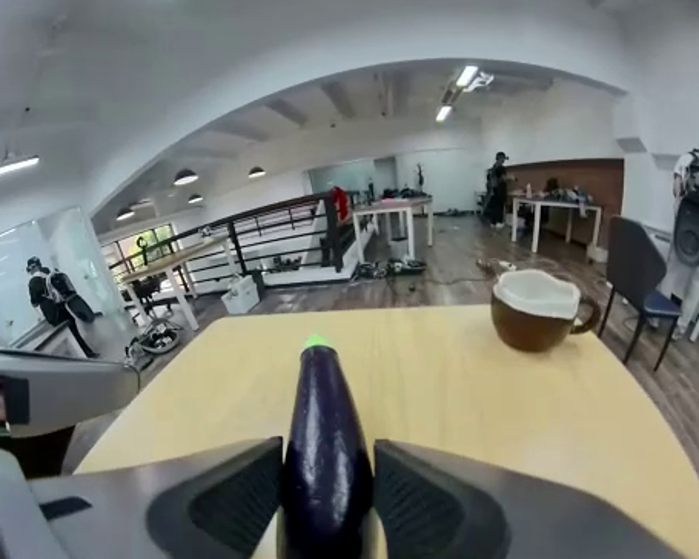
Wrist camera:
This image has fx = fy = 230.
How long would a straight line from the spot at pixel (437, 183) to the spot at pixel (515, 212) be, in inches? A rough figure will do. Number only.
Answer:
100
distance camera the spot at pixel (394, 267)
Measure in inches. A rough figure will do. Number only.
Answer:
101
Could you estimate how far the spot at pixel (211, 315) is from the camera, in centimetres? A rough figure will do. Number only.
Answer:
244
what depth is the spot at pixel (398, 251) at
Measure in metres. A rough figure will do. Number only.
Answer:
3.10
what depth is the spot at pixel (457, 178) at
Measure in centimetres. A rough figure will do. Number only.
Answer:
553
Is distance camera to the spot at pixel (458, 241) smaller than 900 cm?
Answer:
Yes
